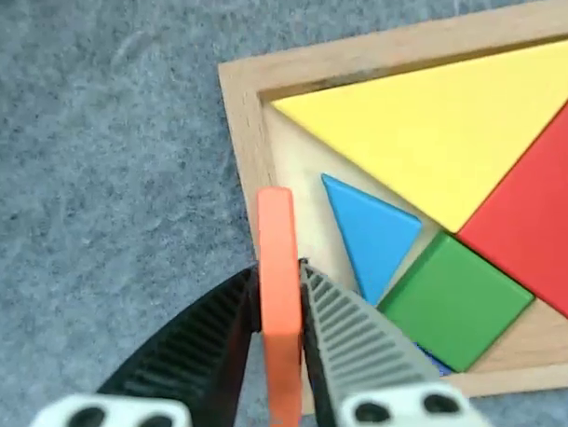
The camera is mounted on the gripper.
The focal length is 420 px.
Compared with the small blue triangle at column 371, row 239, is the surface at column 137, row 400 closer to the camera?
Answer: Yes.
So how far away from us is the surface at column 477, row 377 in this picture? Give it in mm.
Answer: 144
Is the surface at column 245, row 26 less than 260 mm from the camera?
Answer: Yes.
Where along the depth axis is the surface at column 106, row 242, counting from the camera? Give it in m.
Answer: 0.149
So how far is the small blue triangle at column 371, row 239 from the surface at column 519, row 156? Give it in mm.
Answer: 49
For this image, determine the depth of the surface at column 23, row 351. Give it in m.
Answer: 0.163
